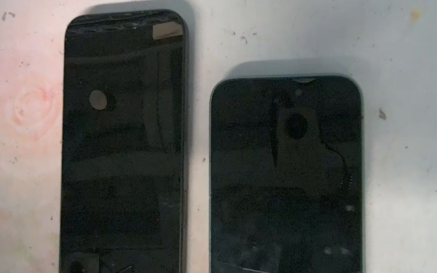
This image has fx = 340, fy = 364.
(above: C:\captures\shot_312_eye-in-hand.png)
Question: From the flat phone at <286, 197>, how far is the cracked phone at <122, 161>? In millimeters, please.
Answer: 87

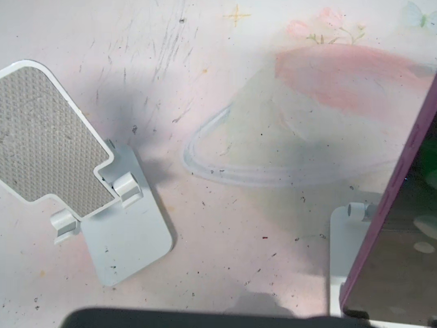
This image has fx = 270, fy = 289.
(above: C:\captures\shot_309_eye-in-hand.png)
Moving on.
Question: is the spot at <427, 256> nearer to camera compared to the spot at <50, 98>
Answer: yes

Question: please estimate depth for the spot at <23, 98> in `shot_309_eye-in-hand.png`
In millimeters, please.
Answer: 166

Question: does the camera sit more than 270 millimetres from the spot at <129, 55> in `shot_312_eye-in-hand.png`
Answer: no

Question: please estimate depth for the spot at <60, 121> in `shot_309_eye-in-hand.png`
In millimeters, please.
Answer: 176

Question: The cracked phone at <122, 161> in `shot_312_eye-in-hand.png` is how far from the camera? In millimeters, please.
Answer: 181

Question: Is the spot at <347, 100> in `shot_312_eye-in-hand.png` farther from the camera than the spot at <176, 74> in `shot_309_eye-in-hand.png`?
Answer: no

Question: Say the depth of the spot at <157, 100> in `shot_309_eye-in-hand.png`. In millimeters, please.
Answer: 293

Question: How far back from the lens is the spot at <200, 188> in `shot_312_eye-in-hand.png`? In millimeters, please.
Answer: 181

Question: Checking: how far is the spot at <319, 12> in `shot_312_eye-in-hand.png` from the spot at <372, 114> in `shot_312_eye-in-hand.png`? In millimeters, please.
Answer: 53

